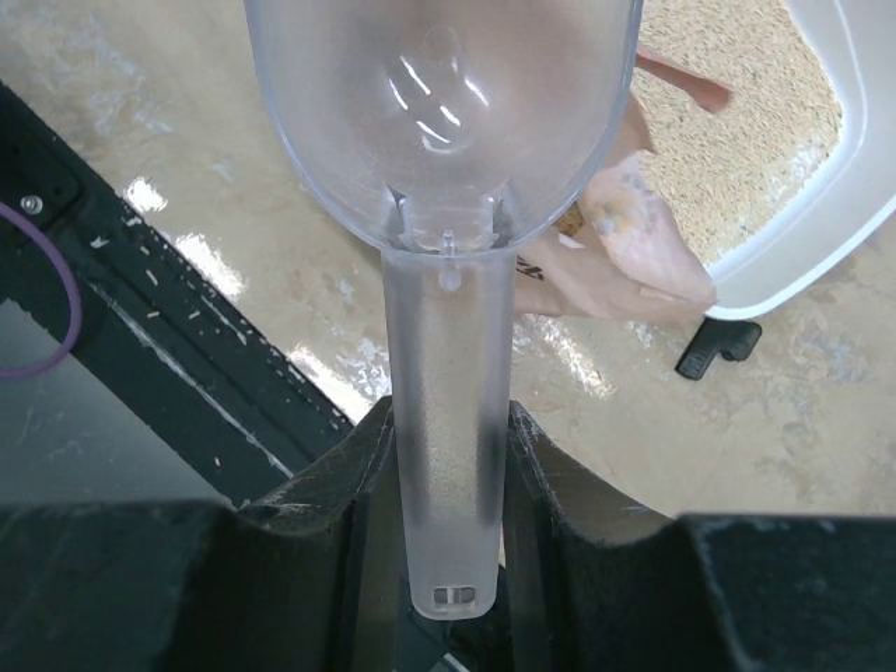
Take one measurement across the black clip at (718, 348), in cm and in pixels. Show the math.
True size ≈ 4.2 cm
Edges: (694, 334), (738, 360)
Size in the image = √((738 - 694)² + (360 - 334)²) = 51 px
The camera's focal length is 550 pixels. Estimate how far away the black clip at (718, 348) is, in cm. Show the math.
Distance from the camera = focal length × true size / size in the image = 550 × 4.2 / 51 = 45.3 cm
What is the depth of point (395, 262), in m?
0.093
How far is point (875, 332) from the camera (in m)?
0.498
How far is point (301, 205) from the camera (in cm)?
43.2
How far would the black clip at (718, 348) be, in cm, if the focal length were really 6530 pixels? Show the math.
Distance from the camera = focal length × true size / size in the image = 6530 × 4.2 / 51 = 537.8 cm
